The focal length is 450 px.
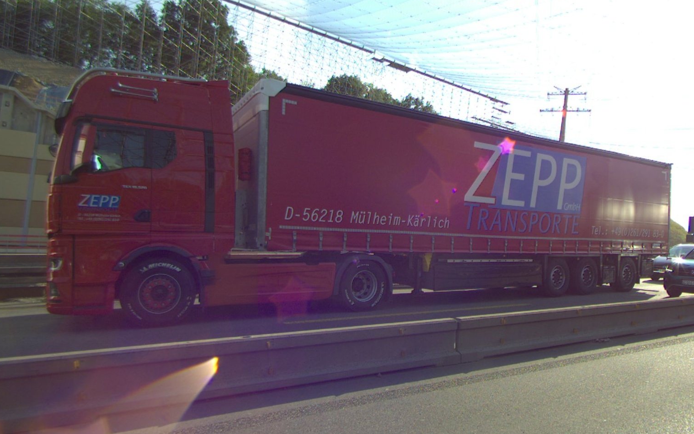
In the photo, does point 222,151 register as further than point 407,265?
No

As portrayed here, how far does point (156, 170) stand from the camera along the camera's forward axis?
7210 millimetres

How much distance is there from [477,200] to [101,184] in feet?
24.1

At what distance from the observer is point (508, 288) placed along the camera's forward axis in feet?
41.4

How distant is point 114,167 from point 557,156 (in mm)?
10131

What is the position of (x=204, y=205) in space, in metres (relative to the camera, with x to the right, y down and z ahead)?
(-2.27, -0.18, 7.47)

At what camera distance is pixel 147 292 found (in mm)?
7033

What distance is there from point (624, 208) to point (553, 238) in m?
3.39

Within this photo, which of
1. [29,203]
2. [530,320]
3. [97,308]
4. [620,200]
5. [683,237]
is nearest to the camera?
[530,320]

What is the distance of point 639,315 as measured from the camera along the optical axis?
23.4 feet

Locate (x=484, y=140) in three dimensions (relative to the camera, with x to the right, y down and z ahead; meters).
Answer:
(3.23, -1.73, 10.35)

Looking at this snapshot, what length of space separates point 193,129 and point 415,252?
4996mm

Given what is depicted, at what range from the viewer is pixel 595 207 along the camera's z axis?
12321 millimetres

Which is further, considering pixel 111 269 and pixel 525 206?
pixel 525 206

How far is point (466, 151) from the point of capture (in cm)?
1005

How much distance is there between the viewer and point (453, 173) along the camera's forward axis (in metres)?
9.83

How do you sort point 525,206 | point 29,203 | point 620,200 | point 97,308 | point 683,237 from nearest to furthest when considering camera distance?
point 97,308, point 525,206, point 620,200, point 683,237, point 29,203

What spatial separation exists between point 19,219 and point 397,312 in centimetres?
4622

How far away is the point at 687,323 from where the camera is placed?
24.5 ft

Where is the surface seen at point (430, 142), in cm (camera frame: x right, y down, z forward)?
(180, -152, 959)

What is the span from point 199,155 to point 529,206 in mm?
7792

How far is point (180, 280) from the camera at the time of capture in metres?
7.24

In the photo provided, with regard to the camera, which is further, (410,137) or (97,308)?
(410,137)
